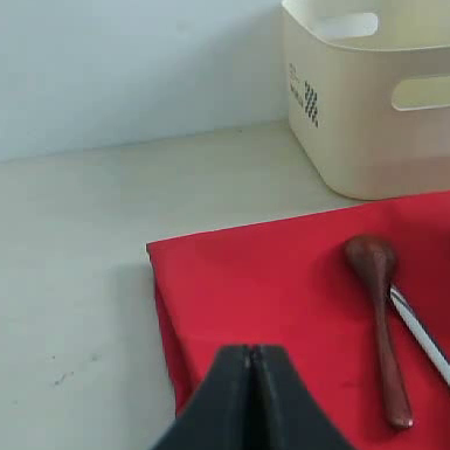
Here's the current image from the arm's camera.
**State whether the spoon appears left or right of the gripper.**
Right

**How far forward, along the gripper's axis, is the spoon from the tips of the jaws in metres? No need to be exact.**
0.29 m

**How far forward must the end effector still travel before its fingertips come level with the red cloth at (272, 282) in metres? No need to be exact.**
0.28 m

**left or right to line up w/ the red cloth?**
Right

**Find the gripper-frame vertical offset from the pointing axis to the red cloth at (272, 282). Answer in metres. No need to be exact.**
0.11 m down

